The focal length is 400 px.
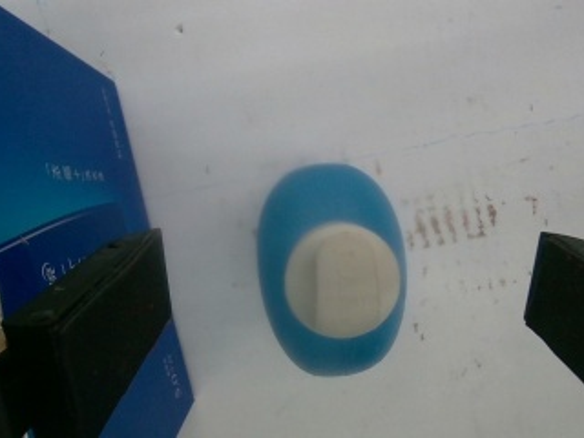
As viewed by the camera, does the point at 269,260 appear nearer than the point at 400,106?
Yes

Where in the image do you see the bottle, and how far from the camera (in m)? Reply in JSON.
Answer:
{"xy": [333, 274], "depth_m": 0.105}

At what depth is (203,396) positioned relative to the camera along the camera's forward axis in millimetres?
323

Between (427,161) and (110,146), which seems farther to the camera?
(427,161)

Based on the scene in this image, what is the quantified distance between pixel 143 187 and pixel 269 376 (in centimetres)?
18.1

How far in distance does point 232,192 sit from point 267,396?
0.168 m

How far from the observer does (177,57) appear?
299 mm

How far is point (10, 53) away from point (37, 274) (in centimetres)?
9.8

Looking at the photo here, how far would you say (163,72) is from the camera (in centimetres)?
30.1

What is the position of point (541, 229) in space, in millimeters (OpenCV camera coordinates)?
(204, 8, 315)

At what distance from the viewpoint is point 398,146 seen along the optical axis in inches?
12.17

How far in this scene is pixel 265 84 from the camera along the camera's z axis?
0.303 m

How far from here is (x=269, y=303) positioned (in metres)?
0.155

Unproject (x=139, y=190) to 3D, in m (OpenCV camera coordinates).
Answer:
(-0.115, -0.021, 0.303)

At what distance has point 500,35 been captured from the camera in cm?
30.2

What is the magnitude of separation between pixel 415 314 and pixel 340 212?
22.0 cm

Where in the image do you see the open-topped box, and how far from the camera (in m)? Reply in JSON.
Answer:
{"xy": [37, 165], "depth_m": 0.181}

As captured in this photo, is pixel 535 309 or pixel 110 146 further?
pixel 110 146

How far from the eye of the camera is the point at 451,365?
12.73 inches
